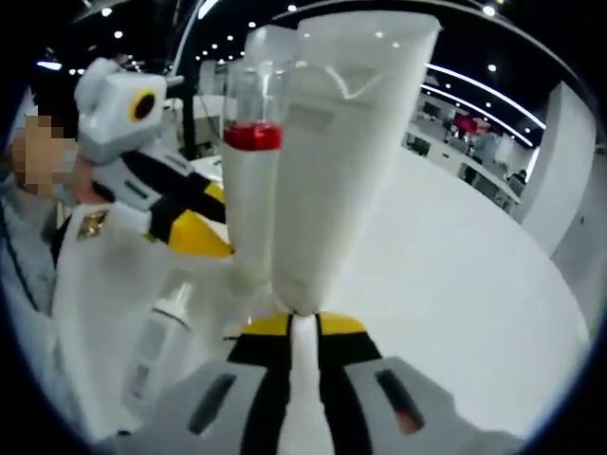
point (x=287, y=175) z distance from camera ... 0.073 m
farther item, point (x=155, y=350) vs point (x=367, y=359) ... point (x=155, y=350)
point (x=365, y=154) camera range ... 0.054 m
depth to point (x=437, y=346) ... 0.135 m
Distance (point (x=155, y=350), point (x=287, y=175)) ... 0.160 m
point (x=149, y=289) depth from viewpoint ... 0.139 m
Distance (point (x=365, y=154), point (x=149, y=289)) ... 0.204 m
